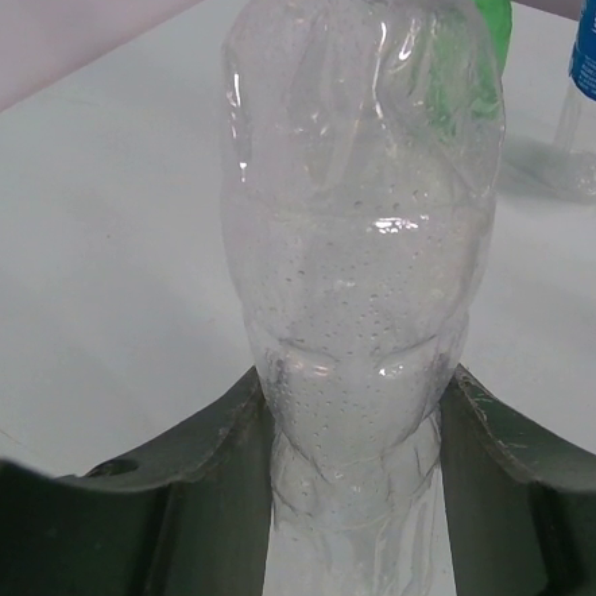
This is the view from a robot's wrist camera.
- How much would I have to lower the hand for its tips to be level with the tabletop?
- approximately 0.175m
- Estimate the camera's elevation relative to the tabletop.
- approximately 0.307m
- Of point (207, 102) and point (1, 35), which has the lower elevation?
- point (207, 102)
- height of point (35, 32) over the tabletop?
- approximately 0.046m
